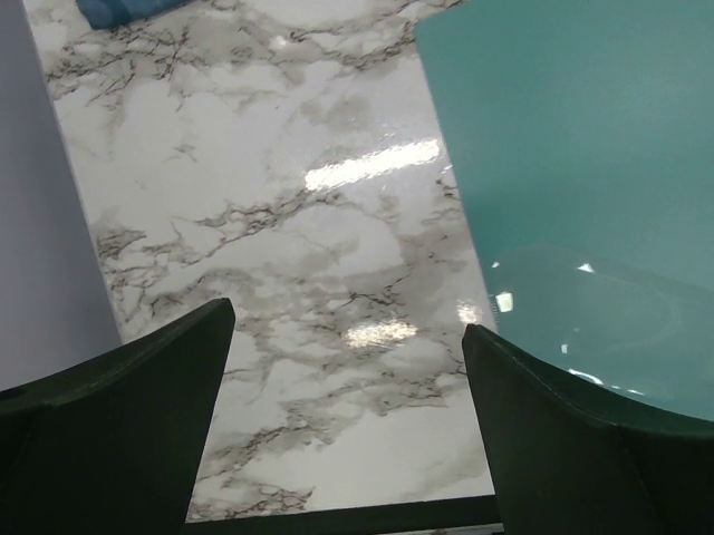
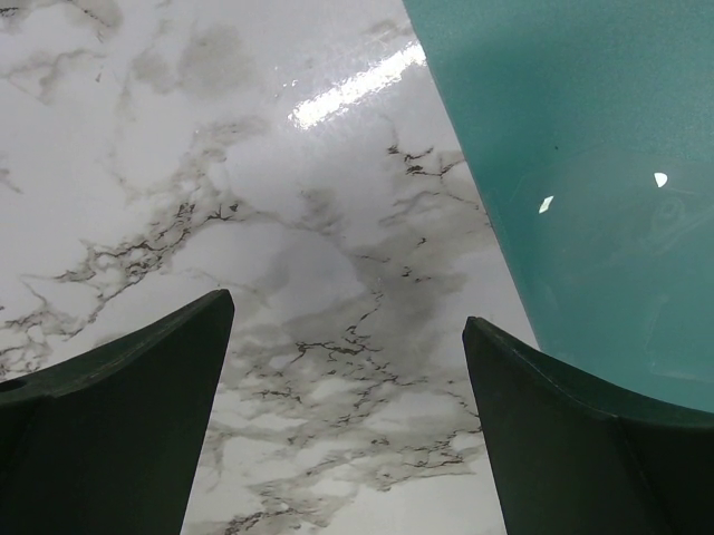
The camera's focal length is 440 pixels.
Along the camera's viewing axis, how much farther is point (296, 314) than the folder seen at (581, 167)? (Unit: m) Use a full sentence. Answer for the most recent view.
The front-to-back separation from the folder seen at (581, 167) back to point (296, 314) is 0.041 m.

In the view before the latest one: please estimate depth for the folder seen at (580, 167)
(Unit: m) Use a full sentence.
The distance from the camera to the folder seen at (580, 167) is 0.261 m.

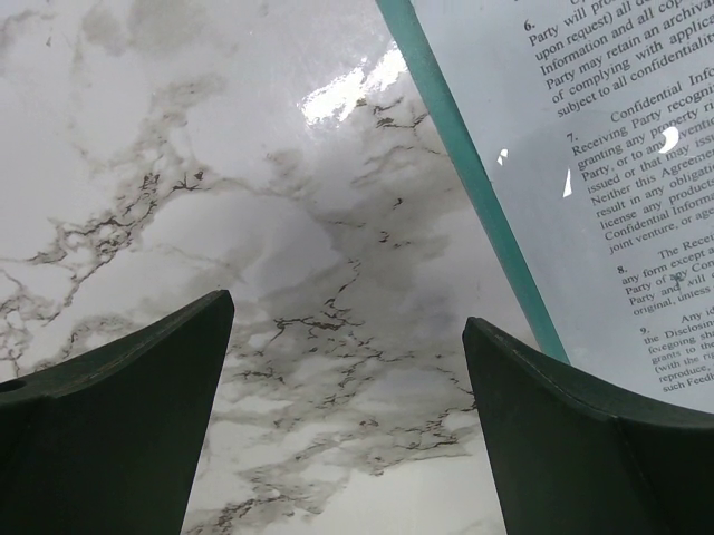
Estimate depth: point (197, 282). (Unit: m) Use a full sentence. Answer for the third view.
The depth of point (197, 282) is 0.182 m.

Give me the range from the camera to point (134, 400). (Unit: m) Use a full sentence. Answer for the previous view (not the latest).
The depth at point (134, 400) is 0.091 m.

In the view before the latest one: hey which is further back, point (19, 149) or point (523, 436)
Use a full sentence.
From the camera's viewpoint, the farther of point (19, 149) and point (523, 436) is point (19, 149).

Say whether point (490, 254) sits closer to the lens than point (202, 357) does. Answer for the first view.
no

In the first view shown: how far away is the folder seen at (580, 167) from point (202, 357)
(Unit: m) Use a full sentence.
distance from point (202, 357) to the folder seen at (580, 167) is roughly 0.240 m

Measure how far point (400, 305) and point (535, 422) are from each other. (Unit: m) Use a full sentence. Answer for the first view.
The Euclidean distance from point (400, 305) to point (535, 422) measures 0.203 m.

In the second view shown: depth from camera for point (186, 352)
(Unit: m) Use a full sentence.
The range from the camera to point (186, 352) is 0.119 m.

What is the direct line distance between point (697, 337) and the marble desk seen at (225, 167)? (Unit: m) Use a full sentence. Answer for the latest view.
Going straight from point (697, 337) to the marble desk seen at (225, 167) covers 0.178 m.

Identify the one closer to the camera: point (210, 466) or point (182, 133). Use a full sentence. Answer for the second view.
Of the two, point (210, 466) and point (182, 133), the one nearest the camera is point (182, 133).

